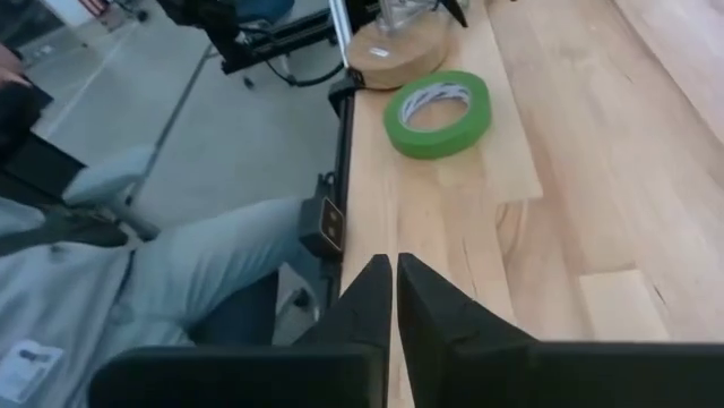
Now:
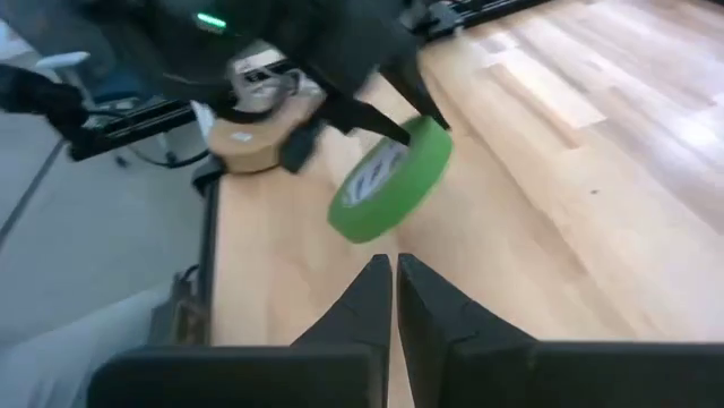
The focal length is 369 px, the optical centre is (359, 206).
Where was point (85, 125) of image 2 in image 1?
[237, 39]
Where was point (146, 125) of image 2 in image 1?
[286, 41]
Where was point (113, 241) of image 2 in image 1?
[242, 154]
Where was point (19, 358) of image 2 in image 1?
[187, 234]
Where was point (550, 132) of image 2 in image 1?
out of view
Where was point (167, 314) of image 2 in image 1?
[315, 206]
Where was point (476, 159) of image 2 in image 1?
[646, 86]
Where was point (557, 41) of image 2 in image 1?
out of view
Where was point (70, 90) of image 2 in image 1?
[227, 6]
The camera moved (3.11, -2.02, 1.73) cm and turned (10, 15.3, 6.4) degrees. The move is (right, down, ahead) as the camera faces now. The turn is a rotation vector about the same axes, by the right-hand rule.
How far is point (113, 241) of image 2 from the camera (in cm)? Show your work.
Match in image 1: (242, 154)
Lens distortion: small
With the camera's turn undone = (242, 154) rotated by (-10, -15.3, -6.4) degrees = (119, 237)
Shift in x = 119 − 113 = 6 px, too small to triangulate
Depth by eye ≈ 182.2 cm
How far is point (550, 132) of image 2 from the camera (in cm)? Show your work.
Match in image 1: out of view, so can't triangulate
Depth by eye ≈ 41.8 cm
